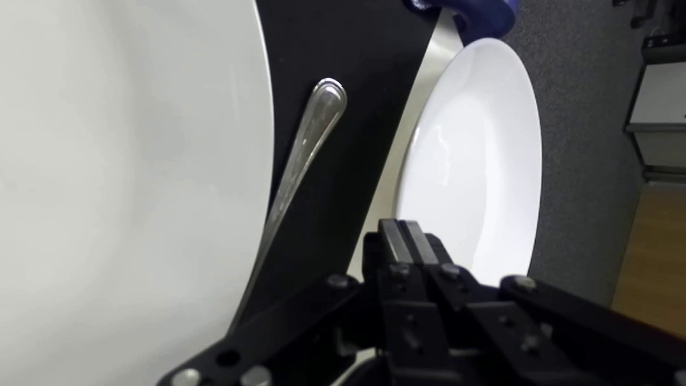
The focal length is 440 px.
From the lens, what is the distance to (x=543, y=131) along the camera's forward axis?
2107mm

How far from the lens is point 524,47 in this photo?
6.167ft

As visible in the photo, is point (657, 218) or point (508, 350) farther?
point (657, 218)

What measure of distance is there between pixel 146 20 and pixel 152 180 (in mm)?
47

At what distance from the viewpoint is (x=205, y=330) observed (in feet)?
0.451

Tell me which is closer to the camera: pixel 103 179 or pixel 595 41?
pixel 103 179

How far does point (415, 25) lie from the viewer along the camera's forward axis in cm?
22.4

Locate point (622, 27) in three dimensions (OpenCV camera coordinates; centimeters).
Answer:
(159.4, -95.0, 261.9)

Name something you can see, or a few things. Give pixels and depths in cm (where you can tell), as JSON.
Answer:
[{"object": "round plate", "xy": [480, 151]}, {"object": "slender silver cutlery handle", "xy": [308, 141], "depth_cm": 18.3}]

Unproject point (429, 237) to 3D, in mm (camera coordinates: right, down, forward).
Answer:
(31, 16, 160)

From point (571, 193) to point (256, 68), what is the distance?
261.3 cm

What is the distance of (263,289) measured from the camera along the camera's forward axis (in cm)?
17.7

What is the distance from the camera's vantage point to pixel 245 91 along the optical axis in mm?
138

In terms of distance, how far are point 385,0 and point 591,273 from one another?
306.5 cm

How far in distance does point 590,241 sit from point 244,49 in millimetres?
3024

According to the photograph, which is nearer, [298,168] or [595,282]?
[298,168]

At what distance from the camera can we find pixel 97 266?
0.124 metres

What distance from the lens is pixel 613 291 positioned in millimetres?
3183
